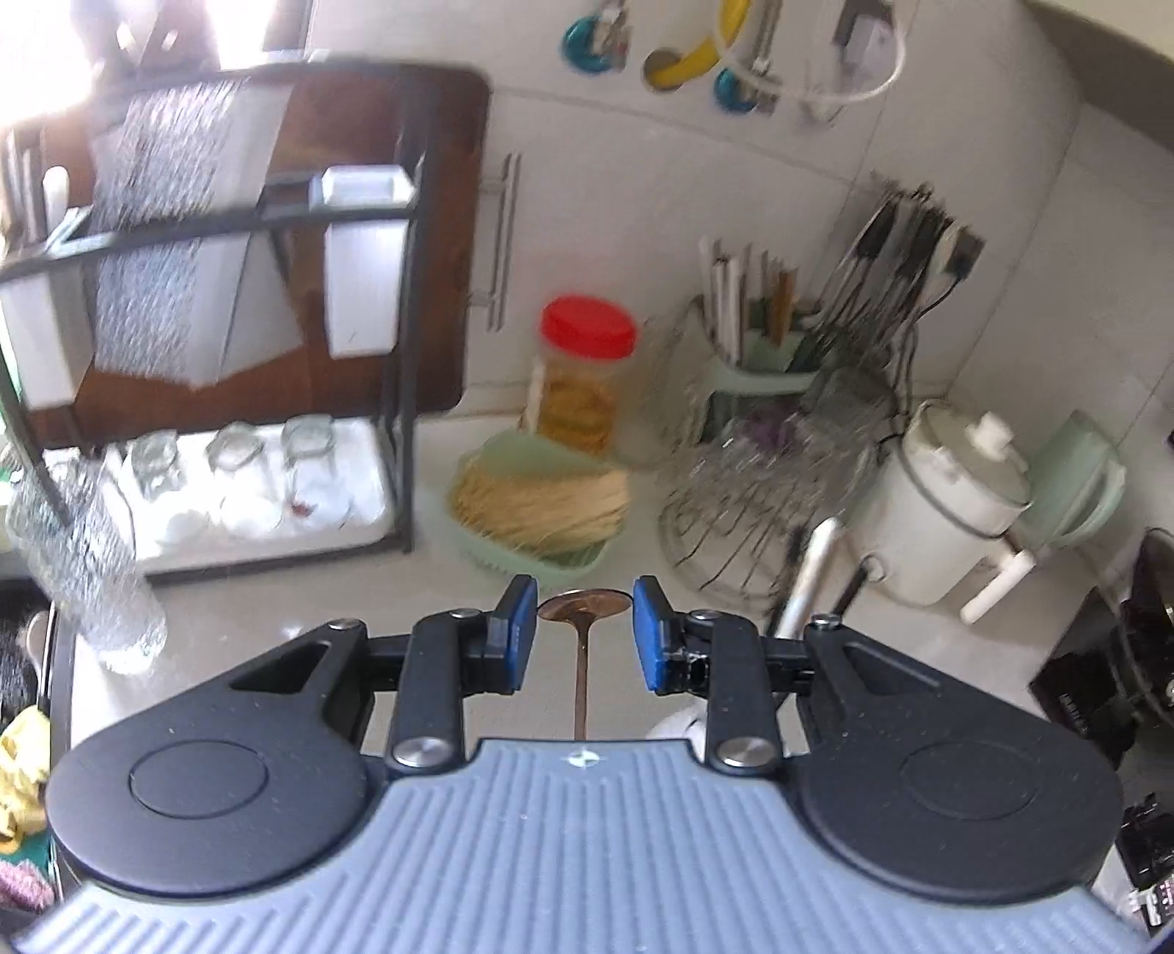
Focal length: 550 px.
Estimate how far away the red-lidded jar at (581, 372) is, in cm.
50.7
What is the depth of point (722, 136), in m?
0.47
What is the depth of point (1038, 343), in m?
0.82
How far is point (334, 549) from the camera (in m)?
0.41
